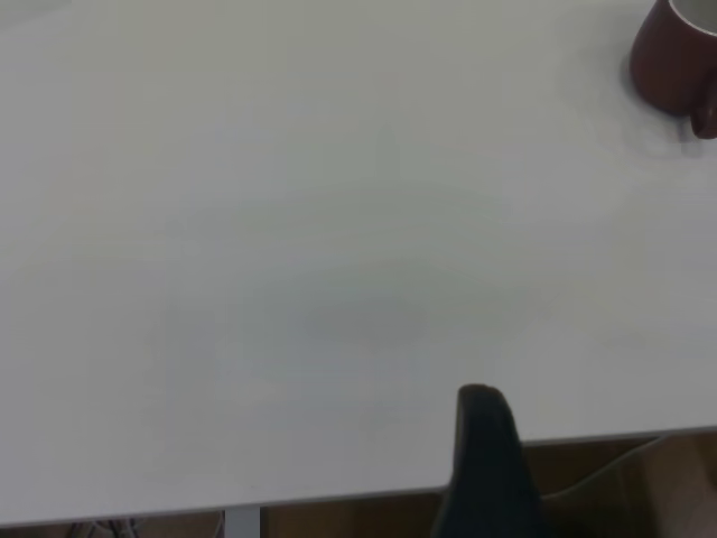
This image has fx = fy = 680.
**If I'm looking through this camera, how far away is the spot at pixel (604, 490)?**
Looking through the camera, the spot at pixel (604, 490) is about 106.9 cm away.

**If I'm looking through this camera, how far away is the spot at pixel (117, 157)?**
Looking through the camera, the spot at pixel (117, 157) is about 53.6 cm away.

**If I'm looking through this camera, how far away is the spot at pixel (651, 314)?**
Looking through the camera, the spot at pixel (651, 314) is about 46.1 cm away.

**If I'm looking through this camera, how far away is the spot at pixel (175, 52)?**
Looking through the camera, the spot at pixel (175, 52) is about 57.9 cm away.

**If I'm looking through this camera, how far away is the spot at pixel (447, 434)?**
Looking through the camera, the spot at pixel (447, 434) is about 10.5 cm away.

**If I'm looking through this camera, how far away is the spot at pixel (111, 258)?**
Looking through the camera, the spot at pixel (111, 258) is about 49.9 cm away.

